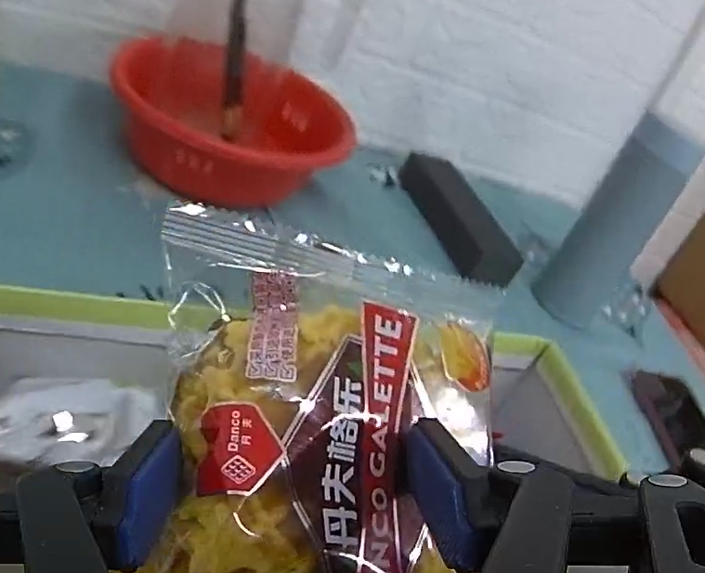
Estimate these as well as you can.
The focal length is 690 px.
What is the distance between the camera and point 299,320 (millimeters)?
About 150 millimetres.

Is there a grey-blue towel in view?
No.

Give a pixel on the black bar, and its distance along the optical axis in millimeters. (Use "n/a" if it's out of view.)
459,211, 572 millimetres

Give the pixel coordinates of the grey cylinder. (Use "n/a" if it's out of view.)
611,226

